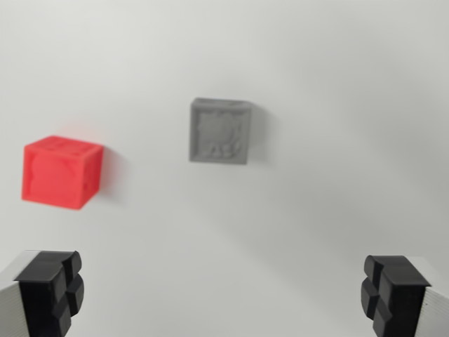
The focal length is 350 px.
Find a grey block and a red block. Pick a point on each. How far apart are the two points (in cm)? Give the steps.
Grey block: at (220, 122), depth ≈ 31.8 cm
Red block: at (61, 166), depth ≈ 33.0 cm
Difference in the image plane ≈ 15.3 cm
Depth difference = 33.0 - 31.8 = 1.2 cm
Total distance = √(difference in the image plane² + depth difference²) = √(15.3² + 1.2²) = 15.3 cm
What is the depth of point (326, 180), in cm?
38.8
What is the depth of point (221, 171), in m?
0.38
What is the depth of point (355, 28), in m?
0.35
